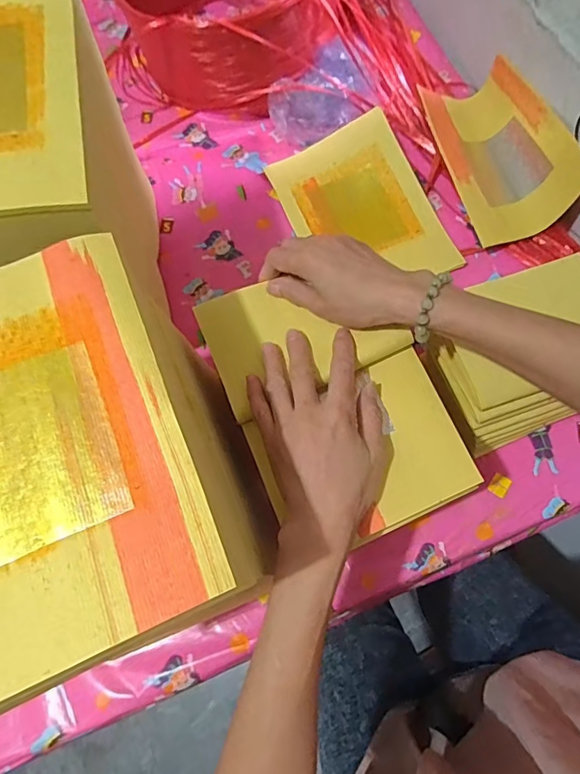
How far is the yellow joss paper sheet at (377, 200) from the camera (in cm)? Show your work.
Endpoints: (364, 113), (451, 271)
Actual size ≈ 21.8 cm
Apparent size = √((451 − 364)² + (271 − 113)²) = 180 px
Focal length ≈ 490 px
Distance from the camera = focal length × actual size ÷ apparent size = 490 × 21.8 ÷ 180 = 59.3 cm
